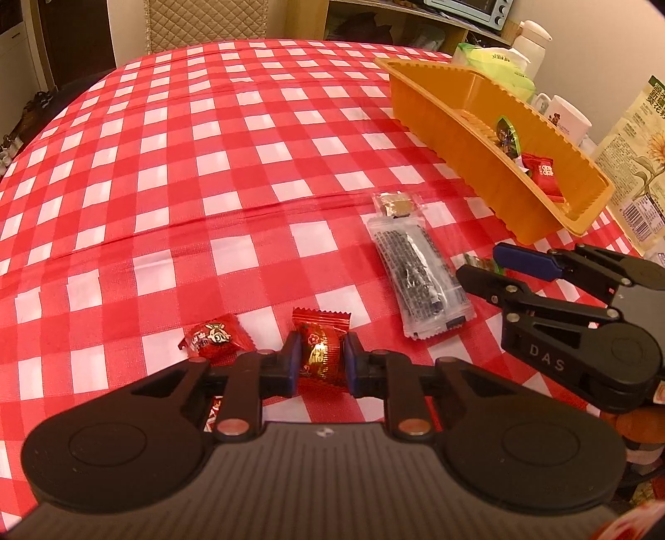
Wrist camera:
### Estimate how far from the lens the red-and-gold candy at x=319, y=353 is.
roughly 14.2 centimeters

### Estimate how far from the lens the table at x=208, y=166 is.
roughly 24.5 centimeters

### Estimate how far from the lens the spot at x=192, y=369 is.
roughly 8.6 centimeters

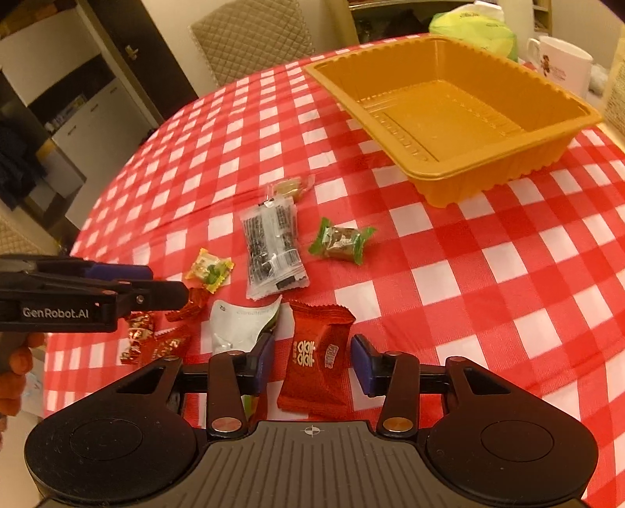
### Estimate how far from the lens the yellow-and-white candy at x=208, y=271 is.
roughly 23.4 centimeters

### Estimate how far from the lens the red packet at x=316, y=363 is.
roughly 14.5 centimeters

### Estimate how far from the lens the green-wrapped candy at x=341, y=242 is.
roughly 20.6 centimeters

